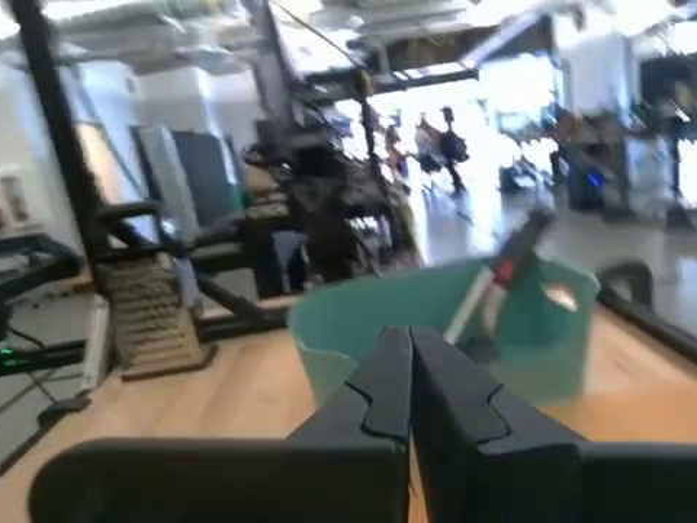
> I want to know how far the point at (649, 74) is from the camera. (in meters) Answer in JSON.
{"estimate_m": 3.605}
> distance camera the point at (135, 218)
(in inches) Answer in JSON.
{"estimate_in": 26.9}
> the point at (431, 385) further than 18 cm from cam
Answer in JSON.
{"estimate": false}
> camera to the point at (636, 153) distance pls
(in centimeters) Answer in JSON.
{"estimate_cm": 391.8}
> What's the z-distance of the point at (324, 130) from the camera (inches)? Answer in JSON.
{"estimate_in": 26.0}
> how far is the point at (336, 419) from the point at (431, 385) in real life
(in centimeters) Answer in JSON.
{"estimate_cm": 2.2}
